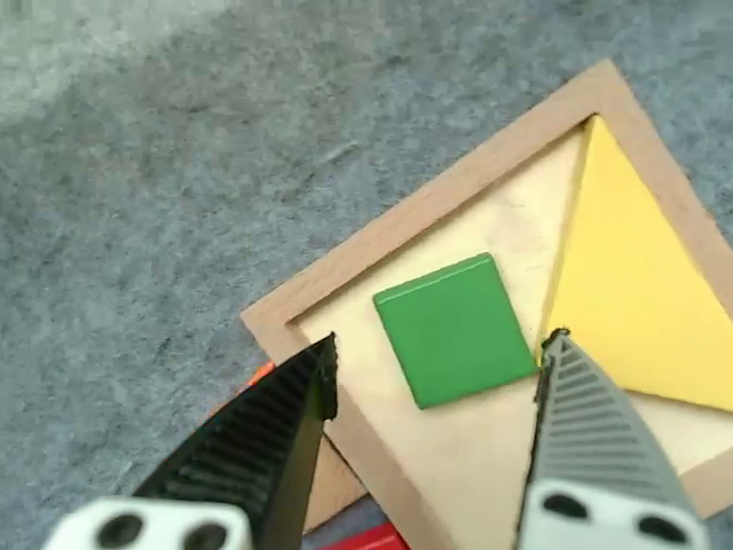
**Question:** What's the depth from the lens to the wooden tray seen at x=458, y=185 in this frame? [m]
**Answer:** 0.135 meters.

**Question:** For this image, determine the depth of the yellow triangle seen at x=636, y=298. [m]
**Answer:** 0.136 meters.

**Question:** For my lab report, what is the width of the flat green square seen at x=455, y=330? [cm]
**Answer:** 3.4 centimeters.

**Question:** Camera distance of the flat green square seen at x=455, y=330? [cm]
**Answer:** 14.2 centimeters.

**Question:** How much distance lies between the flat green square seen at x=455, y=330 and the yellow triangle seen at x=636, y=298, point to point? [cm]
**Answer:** 4.8 centimeters.

